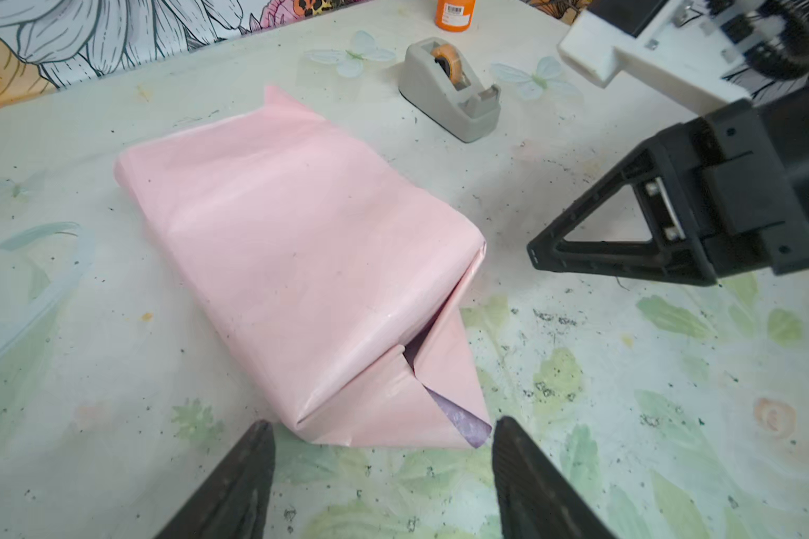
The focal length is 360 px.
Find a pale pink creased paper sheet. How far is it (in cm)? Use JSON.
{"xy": [322, 257], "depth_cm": 19.5}
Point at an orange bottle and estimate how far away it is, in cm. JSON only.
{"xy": [456, 19], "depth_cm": 50.6}
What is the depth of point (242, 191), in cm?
21.4
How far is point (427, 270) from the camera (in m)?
0.19
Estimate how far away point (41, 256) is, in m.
0.27
